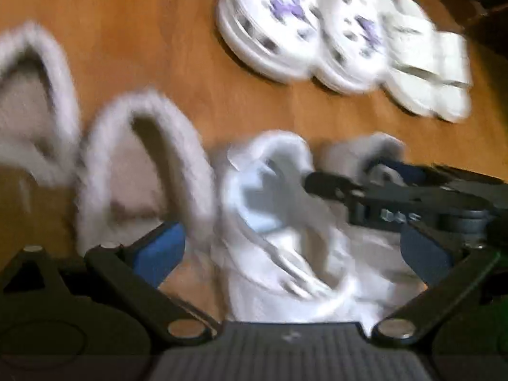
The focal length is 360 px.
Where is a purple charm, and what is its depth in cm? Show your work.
Pixel: (370, 28)
Opposite edges: (363, 16), (377, 47)
Size in the image = √((377 − 363)² + (47 − 16)²) = 34 px
True size ≈ 4.2 cm
Distance = focal length × true size ÷ size in the image = 360 × 4.2 ÷ 34 = 44.5 cm
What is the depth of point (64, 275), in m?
0.078
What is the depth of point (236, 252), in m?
0.256
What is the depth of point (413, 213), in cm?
18.8
